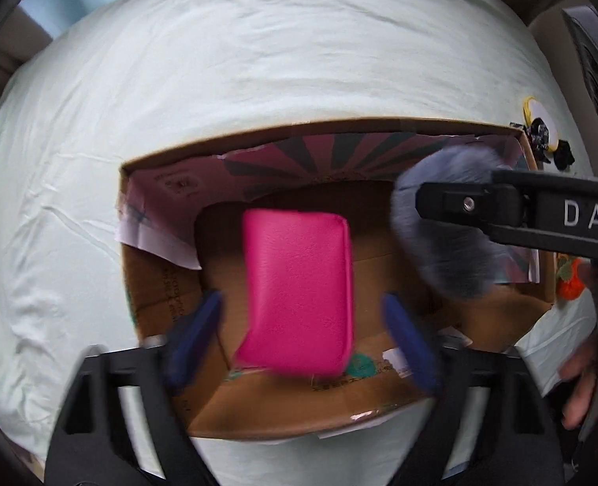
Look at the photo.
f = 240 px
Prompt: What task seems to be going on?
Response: A gripper seems to be putting items into a box or taking them out.

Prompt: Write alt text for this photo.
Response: A wrist-camera view looks down on an open box on a pale sheet, with gripper fingers in the foreground.

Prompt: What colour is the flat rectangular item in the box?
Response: It is bright pink.

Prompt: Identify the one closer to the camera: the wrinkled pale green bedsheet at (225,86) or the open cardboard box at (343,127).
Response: open cardboard box

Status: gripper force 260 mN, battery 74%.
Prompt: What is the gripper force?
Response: The gripper force is 260 mN.

